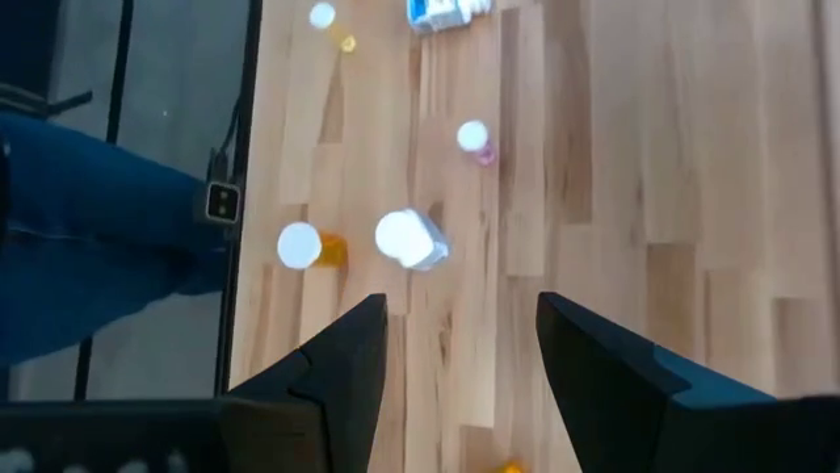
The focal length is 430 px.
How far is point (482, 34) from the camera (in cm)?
44.9
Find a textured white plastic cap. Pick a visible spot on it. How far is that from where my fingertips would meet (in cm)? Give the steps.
Where the fingertips would meet: pixel (469, 308), depth ~ 10.9 cm
Textured white plastic cap: pixel (298, 242), depth ~ 41.4 cm
Ahead = object depth - fingertip depth = 41.4 - 10.9 = 30.5 cm
Right of the fingertips ~ -13.7 cm
Down from the fingertips ~ -1.2 cm
Total distance = sqrt(ahead**2 + right**2 + down**2) = sqrt(30.5**2 + (-13.7)**2 + (-1.2)**2) = 33.5 cm
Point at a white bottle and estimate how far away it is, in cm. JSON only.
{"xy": [412, 243], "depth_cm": 36.0}
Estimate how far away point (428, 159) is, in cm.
45.2
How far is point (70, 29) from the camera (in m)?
1.93
